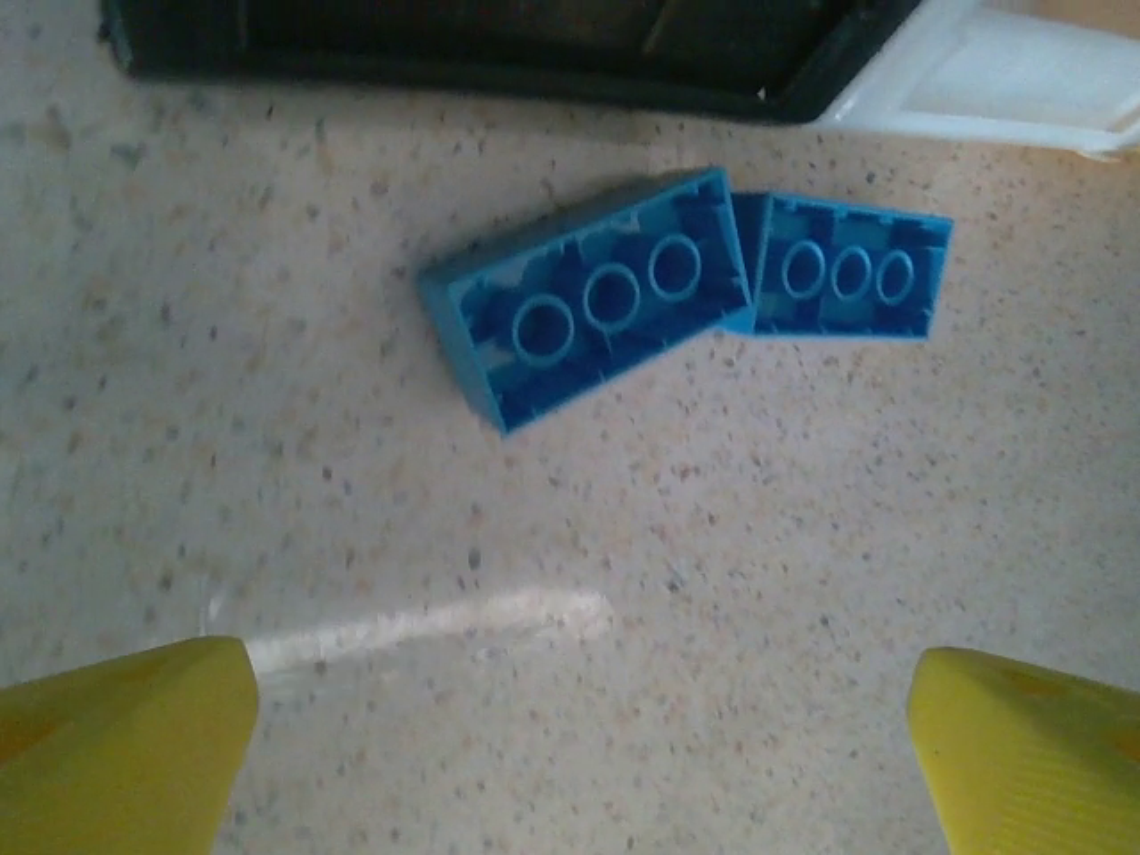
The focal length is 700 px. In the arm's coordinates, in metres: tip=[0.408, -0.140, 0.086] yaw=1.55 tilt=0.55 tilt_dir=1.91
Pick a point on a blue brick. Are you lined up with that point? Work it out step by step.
Blue brick: at (848, 271)
Going straight down, the gripper lands at: (417, 499)
Gap right in the picture: about 0.104 m
Gap up in the picture: about 0.048 m
Picture right, in the arm's axes = (cos(yaw), sin(yaw)) = (cos(1.55), sin(1.55)) = (0.021, 1.000)
Picture up, in the arm's axes = (-sin(yaw), cos(yaw)) = (-1.000, 0.021)
Move = gap right * picture right + gap up * picture up = 0.104 * (0.021, 1.000) + 0.048 * (-1.000, 0.021) = (-0.046, 0.105) m
Target = tip + move = (0.408, -0.140) + (-0.046, 0.105) = (0.362, -0.035) m
Distance to move = sqrt((-0.046)^2 + 0.105^2) = 0.115 m
Lined up (within 0.02 m)? 0.115 >= 0.02, so no
